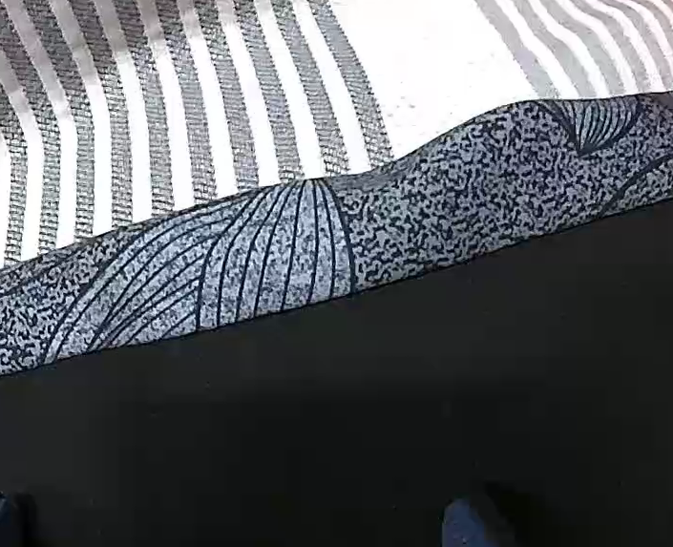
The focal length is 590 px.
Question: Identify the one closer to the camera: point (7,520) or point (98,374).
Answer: point (7,520)

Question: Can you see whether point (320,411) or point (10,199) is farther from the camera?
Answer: point (10,199)

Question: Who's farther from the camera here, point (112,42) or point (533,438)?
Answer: point (112,42)

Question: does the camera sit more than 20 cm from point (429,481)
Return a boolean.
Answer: false

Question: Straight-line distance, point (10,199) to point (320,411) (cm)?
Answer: 12.4 cm

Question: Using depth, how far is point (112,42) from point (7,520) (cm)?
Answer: 15.8 cm

